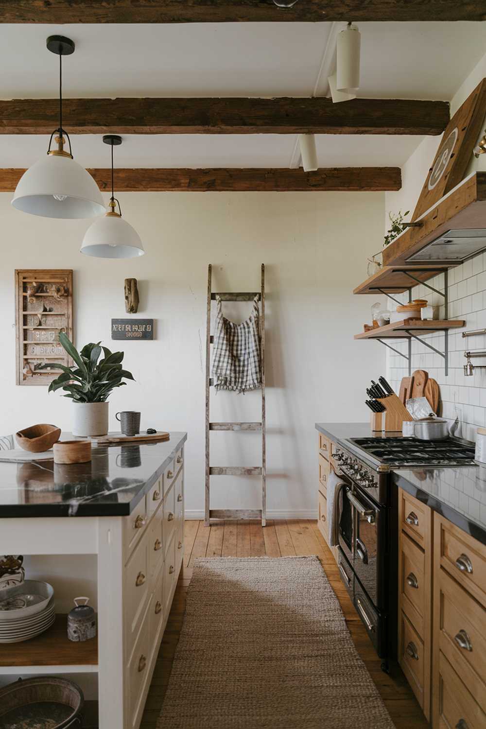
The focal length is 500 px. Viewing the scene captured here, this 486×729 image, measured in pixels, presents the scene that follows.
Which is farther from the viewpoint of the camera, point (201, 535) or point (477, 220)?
point (201, 535)

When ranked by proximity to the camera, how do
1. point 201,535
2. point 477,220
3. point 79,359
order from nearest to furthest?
point 477,220 → point 79,359 → point 201,535

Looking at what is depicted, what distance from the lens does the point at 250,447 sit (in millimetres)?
4242

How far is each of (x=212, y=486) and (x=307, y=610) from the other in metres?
1.74

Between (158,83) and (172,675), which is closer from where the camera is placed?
(172,675)

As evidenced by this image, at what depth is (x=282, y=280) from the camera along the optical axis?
4.24 meters

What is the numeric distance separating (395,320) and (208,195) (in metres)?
2.05

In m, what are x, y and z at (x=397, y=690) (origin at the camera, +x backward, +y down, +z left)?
(-1.99, 1.30, -0.61)

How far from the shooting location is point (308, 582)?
2945 millimetres

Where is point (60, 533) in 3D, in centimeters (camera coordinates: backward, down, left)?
(-144, 49, 53)

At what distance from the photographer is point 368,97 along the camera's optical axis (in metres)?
2.93

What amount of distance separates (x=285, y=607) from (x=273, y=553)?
0.79 m

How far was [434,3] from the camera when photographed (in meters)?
2.01

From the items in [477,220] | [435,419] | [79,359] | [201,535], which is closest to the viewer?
[477,220]

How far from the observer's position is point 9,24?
2.27 meters

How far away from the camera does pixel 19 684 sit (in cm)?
165

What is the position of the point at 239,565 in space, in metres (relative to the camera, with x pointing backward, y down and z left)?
(-3.21, 1.30, 0.02)

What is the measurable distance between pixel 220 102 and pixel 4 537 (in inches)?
100

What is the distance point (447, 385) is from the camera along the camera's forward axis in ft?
9.62

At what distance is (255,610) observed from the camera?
263 centimetres

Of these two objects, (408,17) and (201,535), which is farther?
(201,535)

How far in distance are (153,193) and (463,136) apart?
251cm

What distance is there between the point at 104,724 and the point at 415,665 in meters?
1.09
